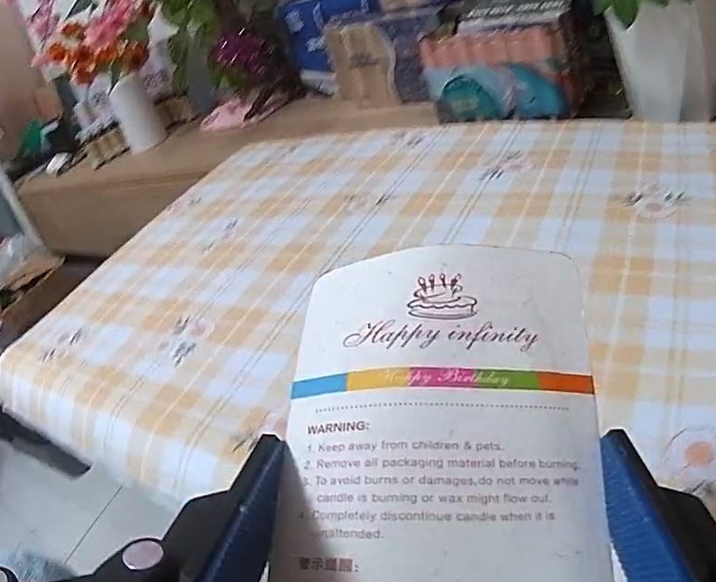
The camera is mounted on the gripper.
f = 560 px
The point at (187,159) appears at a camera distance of 1141 millimetres.
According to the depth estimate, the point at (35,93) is 1804 millimetres from the camera.
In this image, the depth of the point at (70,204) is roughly 1444 millimetres.
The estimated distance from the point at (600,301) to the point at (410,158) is 373 millimetres.
